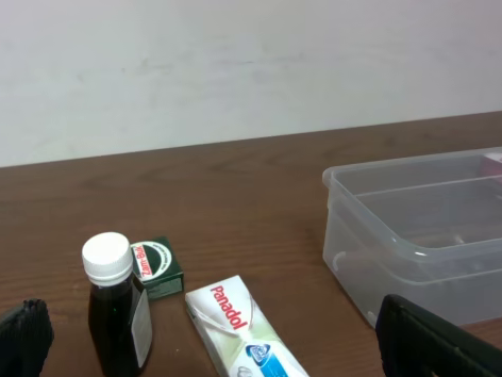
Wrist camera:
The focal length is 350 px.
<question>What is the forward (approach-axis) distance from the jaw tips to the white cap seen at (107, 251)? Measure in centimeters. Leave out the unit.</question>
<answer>10.0</answer>
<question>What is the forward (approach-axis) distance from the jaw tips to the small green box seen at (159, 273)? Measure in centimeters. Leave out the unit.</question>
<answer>17.8</answer>
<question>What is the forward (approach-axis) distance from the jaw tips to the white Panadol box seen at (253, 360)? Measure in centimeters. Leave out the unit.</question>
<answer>8.7</answer>
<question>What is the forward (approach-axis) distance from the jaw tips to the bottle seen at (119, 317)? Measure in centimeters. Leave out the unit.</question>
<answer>9.1</answer>
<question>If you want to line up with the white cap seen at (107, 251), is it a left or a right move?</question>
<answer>left</answer>
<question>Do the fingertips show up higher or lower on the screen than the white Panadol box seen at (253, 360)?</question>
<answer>Higher.</answer>
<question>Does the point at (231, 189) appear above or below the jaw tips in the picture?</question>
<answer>Above.</answer>
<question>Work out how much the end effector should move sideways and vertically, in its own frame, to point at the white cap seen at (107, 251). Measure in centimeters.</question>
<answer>left 5.8; down 5.1</answer>
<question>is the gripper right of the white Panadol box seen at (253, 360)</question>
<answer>No.</answer>
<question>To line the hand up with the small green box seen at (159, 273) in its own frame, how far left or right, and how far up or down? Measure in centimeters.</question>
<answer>left 4.2; down 13.1</answer>
